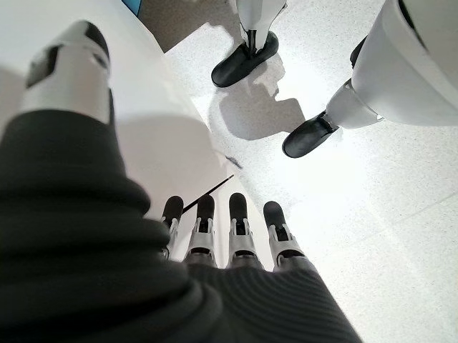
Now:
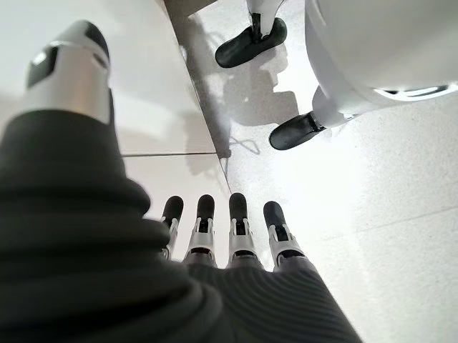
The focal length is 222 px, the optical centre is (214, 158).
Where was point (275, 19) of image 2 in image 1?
[268, 33]
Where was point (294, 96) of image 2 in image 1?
[297, 103]
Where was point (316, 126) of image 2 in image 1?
[330, 127]
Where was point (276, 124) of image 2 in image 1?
[286, 133]
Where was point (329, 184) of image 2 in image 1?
[353, 183]
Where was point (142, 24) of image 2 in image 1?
[147, 61]
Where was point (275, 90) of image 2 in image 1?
[277, 99]
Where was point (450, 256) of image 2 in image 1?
out of view
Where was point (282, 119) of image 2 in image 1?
[291, 127]
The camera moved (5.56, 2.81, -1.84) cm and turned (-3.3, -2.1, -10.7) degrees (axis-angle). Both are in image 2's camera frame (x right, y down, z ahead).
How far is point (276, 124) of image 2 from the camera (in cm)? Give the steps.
Match in image 1: (286, 133)
Lens distortion: small
Without the rotation = (286, 133) rotated by (3.3, 2.1, 10.7) degrees = (300, 135)
Shift in x = 300 − 276 = 24 px
Pixels from centre = 300 − 214 = 86 px
Depth = (focal length × move right − pixels from centre × move ahead) / shift = (222 × 5.56 − 86 × (-1.84)) / 24 = (1234.32 − (-158.24)) / 24 = 1392.56 / 24 = 58.0 cm
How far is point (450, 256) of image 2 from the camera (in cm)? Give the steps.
Match in image 1: out of view, so can't triangulate
Depth ≈ 51.2 cm
